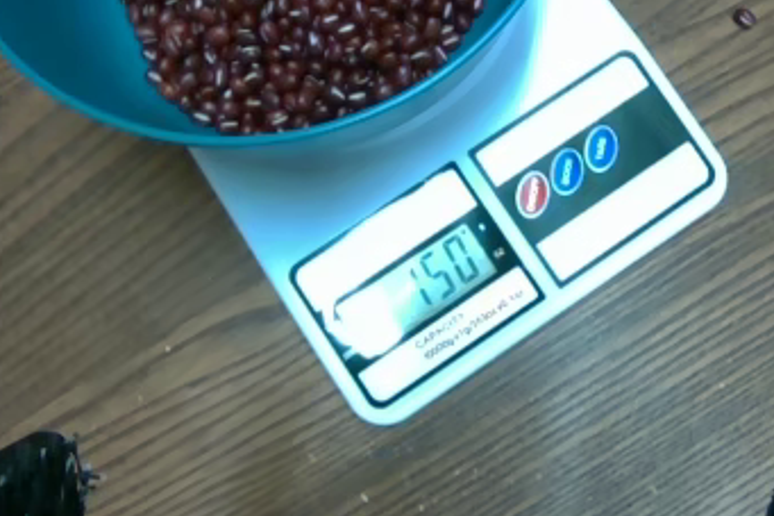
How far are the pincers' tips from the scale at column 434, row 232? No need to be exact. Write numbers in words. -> Sixteen centimetres
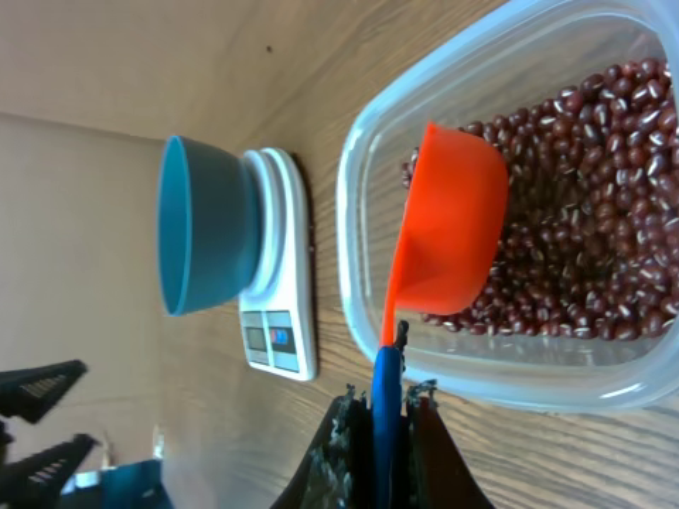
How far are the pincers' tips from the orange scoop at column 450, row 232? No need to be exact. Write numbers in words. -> Six centimetres
